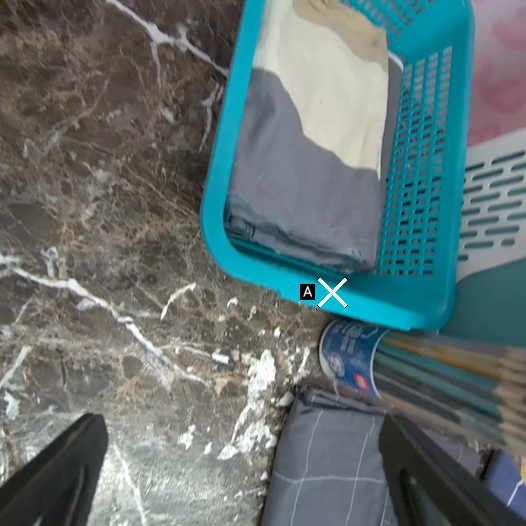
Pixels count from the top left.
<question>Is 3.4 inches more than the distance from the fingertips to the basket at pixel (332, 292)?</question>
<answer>Nope</answer>
